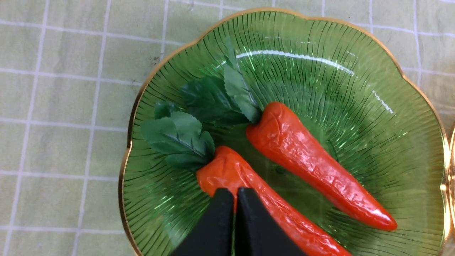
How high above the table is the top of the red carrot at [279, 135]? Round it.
4 centimetres
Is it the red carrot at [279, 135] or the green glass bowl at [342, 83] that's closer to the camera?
the red carrot
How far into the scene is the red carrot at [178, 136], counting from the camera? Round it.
22 centimetres
